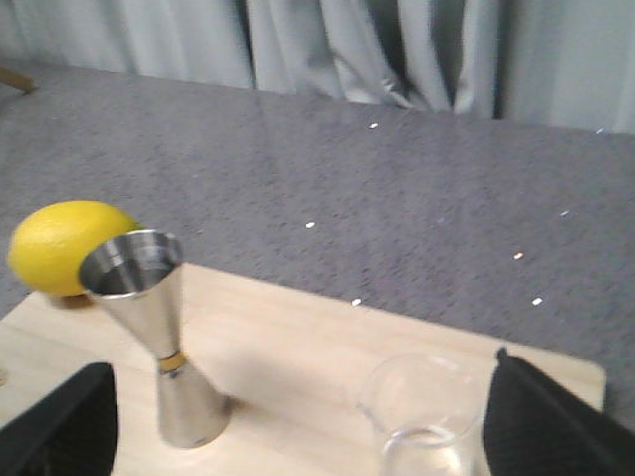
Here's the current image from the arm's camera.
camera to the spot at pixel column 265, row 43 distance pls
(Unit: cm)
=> 68.7 centimetres or so.
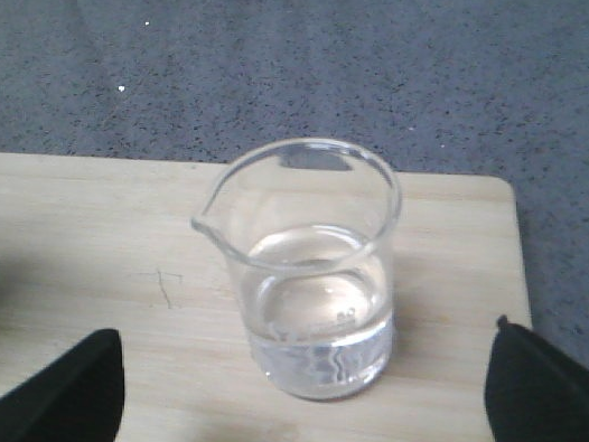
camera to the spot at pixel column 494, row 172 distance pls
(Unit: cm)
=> 25.9 centimetres or so.
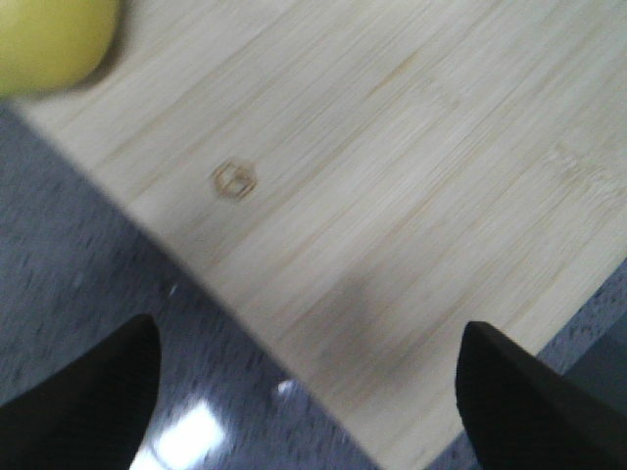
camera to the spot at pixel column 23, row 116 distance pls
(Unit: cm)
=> 18.6 centimetres or so.
